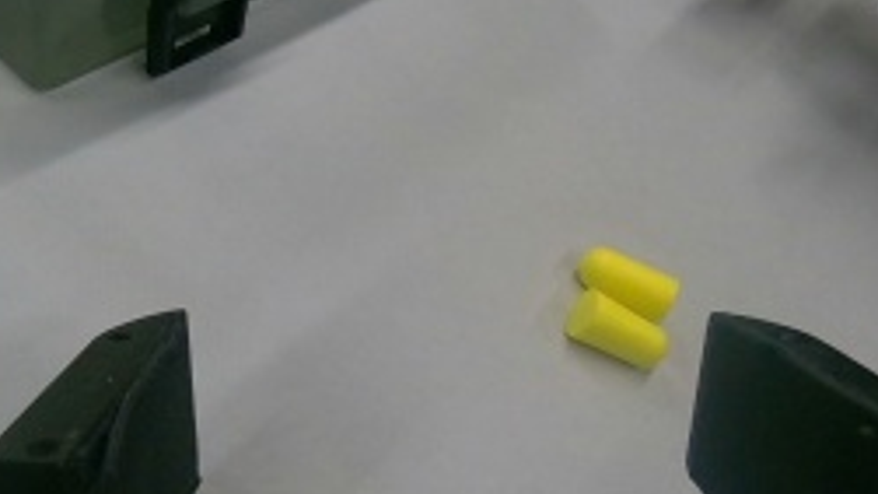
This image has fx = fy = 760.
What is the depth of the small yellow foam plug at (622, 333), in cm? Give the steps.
Physical span ≈ 2.4 cm
Edge pixels: (574, 309), (661, 353)
Apparent span = √((661 - 574)² + (353 - 309)²) = 97 px
Depth = focal length × physical span / apparent span = 760 × 2.4 / 97 = 18.8 cm
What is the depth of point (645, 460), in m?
0.18
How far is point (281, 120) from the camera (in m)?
0.19
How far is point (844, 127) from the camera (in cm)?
29.3
